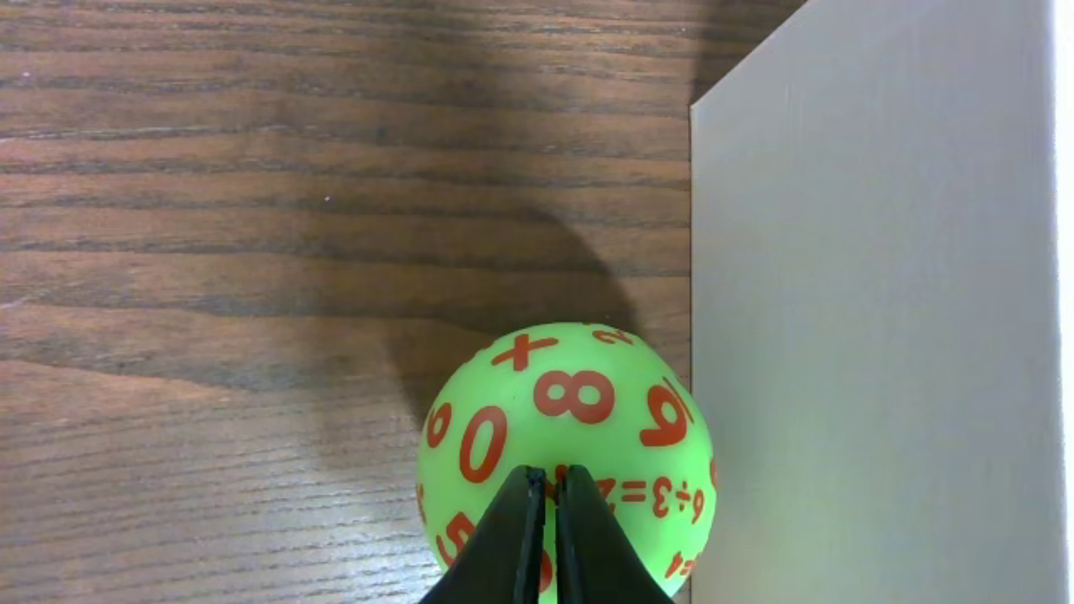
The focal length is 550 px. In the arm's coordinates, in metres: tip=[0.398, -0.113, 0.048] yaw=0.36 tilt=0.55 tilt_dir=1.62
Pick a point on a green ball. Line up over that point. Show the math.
Green ball: at (568, 396)
Spot straight below the gripper: (496, 435)
Error right in the image ≈ 0.007 m
Error up in the image ≈ 0.016 m
Image right, in the arm's axes = (cos(yaw), sin(yaw)) = (cos(0.36), sin(0.36)) = (0.936, 0.352)
Image up, in the arm's axes = (-sin(yaw), cos(yaw)) = (-0.352, 0.936)
Move = error right × image right + error up × image up = 0.007 × (0.936, 0.352) + 0.016 × (-0.352, 0.936) = (0.001, 0.017) m
Goal = tip + move = (0.398, -0.113) + (0.001, 0.017) = (0.399, -0.096) m
Length of the move = √(0.001² + 0.017²) = 0.017 m
Lined up to begin with (within 0.02 m)? 0.017 < 0.02, so yes
